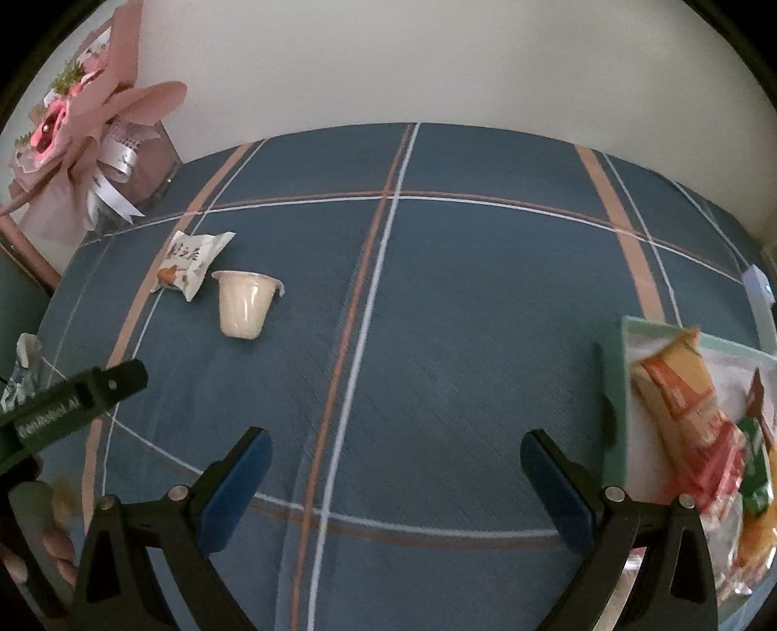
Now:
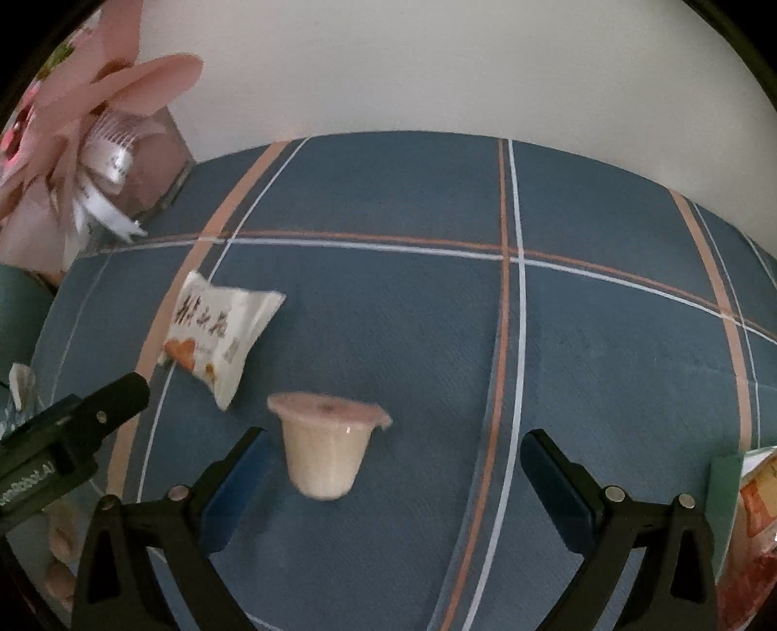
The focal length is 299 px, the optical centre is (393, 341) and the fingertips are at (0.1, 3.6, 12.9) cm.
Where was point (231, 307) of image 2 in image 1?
[202, 245]
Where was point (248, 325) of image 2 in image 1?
[211, 253]
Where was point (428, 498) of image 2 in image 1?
[305, 343]
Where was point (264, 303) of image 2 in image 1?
[222, 238]
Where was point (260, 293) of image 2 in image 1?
[220, 235]
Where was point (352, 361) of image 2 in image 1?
[270, 267]
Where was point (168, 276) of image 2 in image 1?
[161, 240]
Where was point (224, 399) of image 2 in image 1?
[190, 294]
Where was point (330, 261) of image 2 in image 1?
[267, 214]
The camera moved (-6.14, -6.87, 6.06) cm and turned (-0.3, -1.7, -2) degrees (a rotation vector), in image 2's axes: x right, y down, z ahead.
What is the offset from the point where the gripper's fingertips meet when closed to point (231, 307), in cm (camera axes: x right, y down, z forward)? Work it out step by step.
Match in image 1: (202, 245)
Lens distortion: too large to triangulate
Depth by eye: about 14.6 cm
Right of the camera: about -8.9 cm
Down from the camera: about -1.8 cm
Offset = (right, down, depth) - fingertips = (-8.9, -1.8, 14.6) - (0.1, 3.6, 12.9) = (-9.0, -5.4, 1.7) cm
Between the fingers? no
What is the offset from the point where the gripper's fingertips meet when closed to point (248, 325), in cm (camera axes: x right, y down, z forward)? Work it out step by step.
Match in image 1: (211, 253)
Lens distortion: too large to triangulate
Depth by eye: about 14.2 cm
Right of the camera: about -7.5 cm
Down from the camera: about -0.8 cm
Offset = (right, down, depth) - fingertips = (-7.5, -0.8, 14.2) - (0.1, 3.6, 12.9) = (-7.6, -4.4, 1.3) cm
Between the fingers? no
